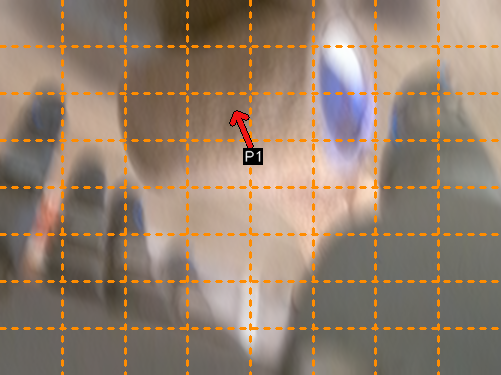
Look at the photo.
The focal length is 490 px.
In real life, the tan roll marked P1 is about 0.083 m long.
